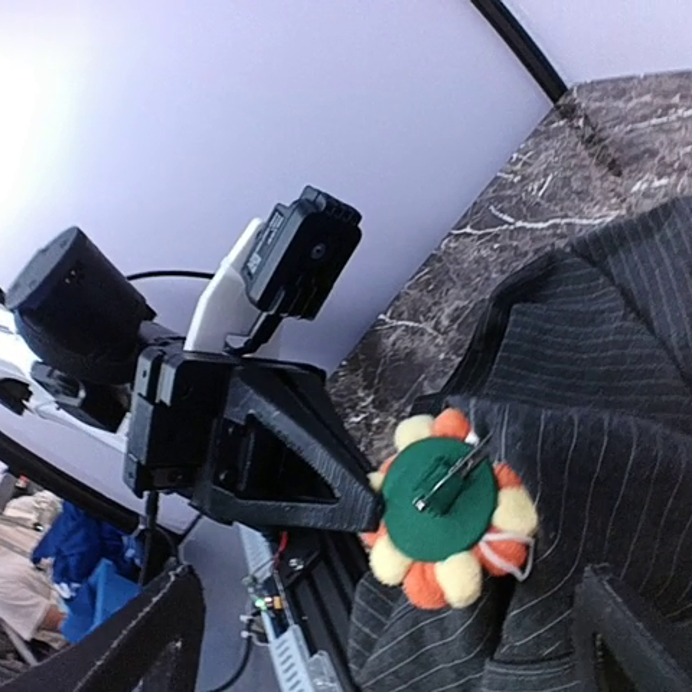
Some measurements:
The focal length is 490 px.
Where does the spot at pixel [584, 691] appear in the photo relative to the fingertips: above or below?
Below
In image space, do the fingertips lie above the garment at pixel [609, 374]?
No
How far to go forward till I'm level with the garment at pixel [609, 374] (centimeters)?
Approx. 22.0 centimetres
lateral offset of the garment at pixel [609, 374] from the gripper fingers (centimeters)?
Right by 15.2 centimetres
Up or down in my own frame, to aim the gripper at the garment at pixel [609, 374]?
Down
